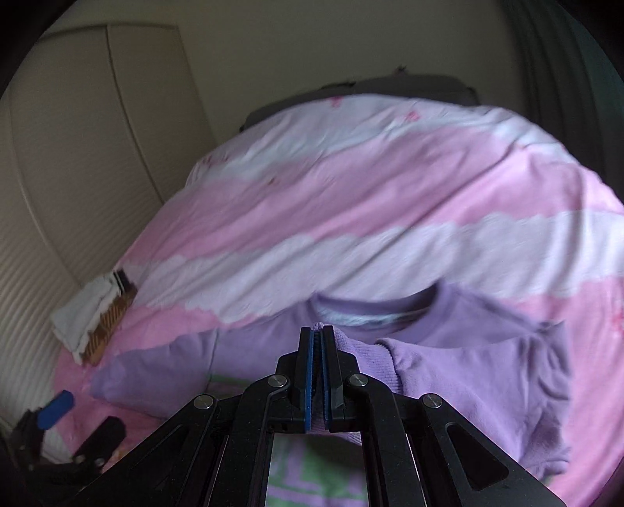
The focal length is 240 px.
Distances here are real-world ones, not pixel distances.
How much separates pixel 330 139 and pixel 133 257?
0.679 meters

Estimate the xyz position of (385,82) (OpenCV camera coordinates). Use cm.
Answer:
(53.1, -137.6, 132.8)

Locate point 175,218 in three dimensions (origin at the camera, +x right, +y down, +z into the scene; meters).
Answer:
(-0.409, -0.145, 0.610)

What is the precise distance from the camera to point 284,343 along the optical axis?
0.260 meters

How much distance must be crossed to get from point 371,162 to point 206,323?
411 millimetres

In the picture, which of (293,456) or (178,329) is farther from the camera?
(178,329)

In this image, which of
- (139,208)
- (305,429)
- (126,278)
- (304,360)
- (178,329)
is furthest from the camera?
(139,208)

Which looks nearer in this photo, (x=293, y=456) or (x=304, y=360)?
(x=304, y=360)

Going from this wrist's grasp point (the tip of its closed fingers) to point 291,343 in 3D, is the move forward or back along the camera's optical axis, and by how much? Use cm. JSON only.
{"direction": "forward", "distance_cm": 12.8}

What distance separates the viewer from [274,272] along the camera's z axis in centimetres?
33.2

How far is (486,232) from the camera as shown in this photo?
0.821 ft

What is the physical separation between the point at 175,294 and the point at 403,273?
1.271 feet

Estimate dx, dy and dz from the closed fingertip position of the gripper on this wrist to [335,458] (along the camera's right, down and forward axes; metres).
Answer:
(0.016, 0.122, 0.023)

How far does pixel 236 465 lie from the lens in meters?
0.041

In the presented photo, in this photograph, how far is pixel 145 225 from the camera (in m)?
1.288

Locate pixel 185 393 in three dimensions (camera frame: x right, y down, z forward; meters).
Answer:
(-0.154, 0.151, 0.228)

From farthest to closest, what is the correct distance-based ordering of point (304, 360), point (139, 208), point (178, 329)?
point (139, 208)
point (178, 329)
point (304, 360)

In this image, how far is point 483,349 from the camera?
0.535 feet

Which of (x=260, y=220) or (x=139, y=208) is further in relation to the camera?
(x=139, y=208)

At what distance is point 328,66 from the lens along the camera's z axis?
144.4cm

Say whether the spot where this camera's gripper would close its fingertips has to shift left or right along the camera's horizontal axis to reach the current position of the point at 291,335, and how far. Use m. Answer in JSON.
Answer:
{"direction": "left", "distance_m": 0.027}

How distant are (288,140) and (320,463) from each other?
0.701 metres

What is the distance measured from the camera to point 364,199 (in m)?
0.372

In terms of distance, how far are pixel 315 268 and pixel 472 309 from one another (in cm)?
19.8

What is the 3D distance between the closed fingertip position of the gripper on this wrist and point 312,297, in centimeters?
14.9

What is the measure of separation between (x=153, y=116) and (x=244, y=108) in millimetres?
853

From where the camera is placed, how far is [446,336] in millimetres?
199
